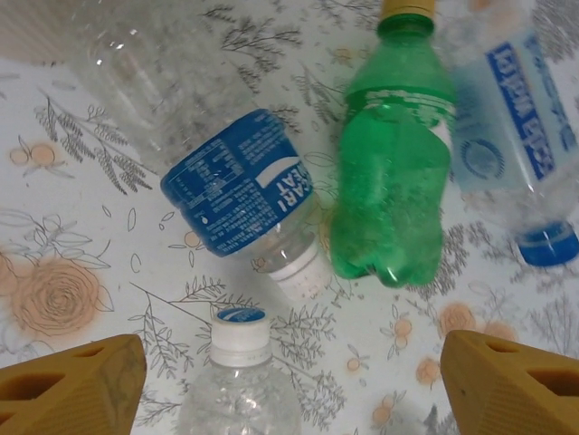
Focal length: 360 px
Input: Which lies at a smaller distance from the gripper's fingertips, the white-capped bottle seen at (240, 381) or the blue-capped bottle seen at (516, 119)?
Output: The white-capped bottle
Input: Which of these two is farther away from the gripper's fingertips: the blue-label bottle seen at (240, 190) or the green bottle seen at (393, 181)?
Output: The green bottle
